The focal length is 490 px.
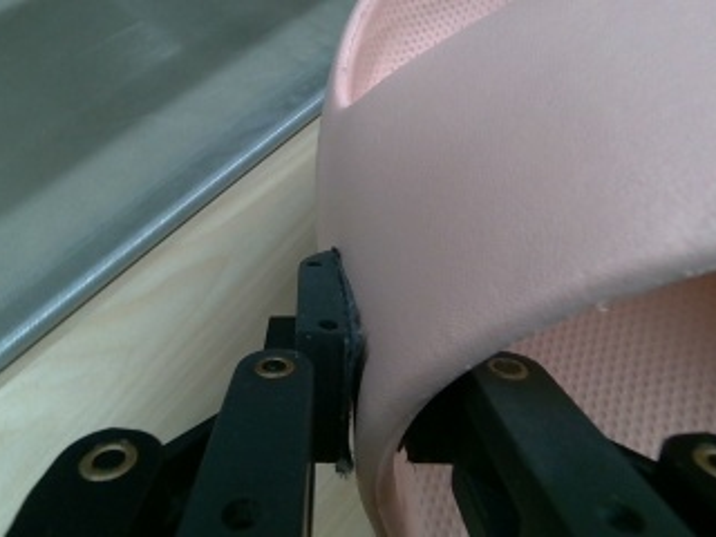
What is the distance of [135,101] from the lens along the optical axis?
0.852ft

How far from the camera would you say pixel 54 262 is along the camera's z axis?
0.211 m

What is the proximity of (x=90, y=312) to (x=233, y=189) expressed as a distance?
0.089 meters

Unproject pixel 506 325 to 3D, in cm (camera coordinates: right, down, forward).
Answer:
(1.9, 0.7, 6.4)

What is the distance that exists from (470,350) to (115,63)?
0.947ft

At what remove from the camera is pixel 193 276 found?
0.220 metres

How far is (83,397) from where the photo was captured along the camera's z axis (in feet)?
0.626

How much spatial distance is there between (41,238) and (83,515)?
0.210 m

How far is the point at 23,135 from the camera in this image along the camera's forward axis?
24.3 cm

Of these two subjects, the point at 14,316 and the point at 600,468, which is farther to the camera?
the point at 14,316

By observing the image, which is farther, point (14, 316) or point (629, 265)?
point (14, 316)

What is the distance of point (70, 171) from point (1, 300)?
7.4 centimetres

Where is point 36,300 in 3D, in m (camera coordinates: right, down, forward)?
(-0.138, 0.014, 0.198)

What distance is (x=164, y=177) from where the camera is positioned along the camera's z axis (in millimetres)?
239

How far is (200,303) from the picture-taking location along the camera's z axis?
0.705 feet

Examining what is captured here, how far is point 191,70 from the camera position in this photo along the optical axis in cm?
27.4

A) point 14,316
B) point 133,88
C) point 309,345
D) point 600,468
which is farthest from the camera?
point 133,88

